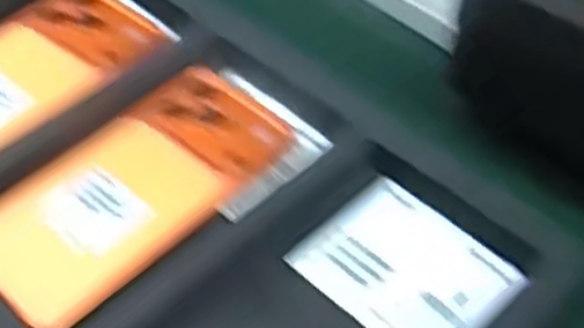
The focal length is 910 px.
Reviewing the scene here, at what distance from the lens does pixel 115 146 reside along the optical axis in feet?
1.528

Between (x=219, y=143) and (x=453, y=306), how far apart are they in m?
0.145

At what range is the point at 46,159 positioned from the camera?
0.464 metres

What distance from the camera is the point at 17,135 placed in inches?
18.52

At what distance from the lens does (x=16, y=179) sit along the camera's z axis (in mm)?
455

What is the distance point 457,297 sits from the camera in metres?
0.414

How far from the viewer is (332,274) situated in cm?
42.2

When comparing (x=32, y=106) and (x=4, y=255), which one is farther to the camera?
(x=32, y=106)

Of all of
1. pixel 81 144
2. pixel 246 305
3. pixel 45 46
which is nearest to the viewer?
pixel 246 305

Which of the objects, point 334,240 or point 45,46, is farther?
point 45,46

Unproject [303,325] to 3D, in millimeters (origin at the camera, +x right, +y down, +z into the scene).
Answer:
(5, 71, 406)

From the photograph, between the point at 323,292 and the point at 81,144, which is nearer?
the point at 323,292

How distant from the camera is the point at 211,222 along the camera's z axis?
17.08 inches

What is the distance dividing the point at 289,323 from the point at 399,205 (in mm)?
86

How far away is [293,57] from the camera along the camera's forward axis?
0.552m

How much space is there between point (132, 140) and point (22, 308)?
4.13 inches

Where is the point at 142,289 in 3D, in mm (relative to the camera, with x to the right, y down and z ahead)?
(-67, 56, 412)

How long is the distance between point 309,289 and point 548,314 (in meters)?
0.105

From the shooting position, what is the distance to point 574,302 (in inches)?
15.38

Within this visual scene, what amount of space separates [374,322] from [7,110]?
22.8cm

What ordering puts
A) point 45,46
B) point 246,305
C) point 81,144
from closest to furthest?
point 246,305 → point 81,144 → point 45,46

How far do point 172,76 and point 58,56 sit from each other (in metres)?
0.070

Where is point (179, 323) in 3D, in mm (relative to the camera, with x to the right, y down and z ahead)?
(-49, 70, 403)
